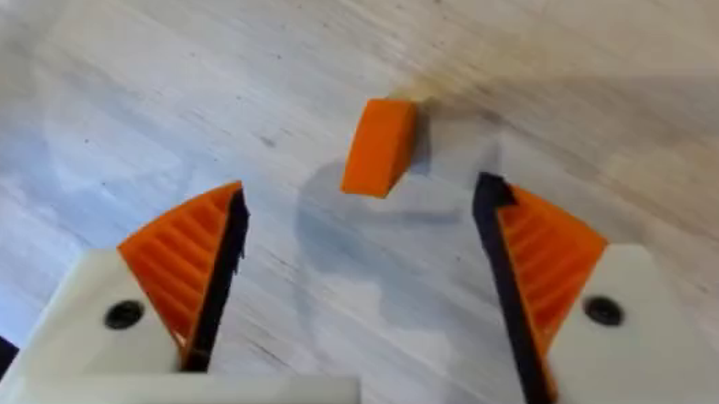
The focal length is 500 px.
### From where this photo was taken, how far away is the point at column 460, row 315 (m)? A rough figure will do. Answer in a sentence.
The estimated depth of the point at column 460, row 315 from the camera is 0.30 meters.

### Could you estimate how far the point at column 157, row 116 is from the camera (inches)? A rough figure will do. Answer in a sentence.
From the lens, the point at column 157, row 116 is about 12 inches away.

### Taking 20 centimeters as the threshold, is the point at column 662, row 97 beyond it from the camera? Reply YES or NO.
YES

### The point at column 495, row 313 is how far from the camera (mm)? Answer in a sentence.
The point at column 495, row 313 has a depth from the camera of 292 millimeters.

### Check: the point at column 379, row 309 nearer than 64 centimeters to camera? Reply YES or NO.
YES

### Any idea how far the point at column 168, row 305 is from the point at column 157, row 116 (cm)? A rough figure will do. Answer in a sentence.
The actual distance between the point at column 168, row 305 and the point at column 157, row 116 is close to 19 centimeters.

